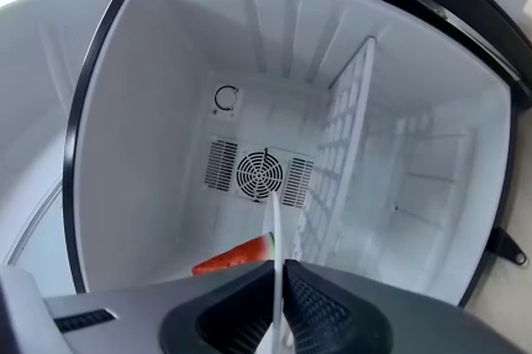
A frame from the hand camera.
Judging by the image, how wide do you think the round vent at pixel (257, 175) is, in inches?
3.3 in

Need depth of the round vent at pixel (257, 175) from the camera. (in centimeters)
31.9 cm

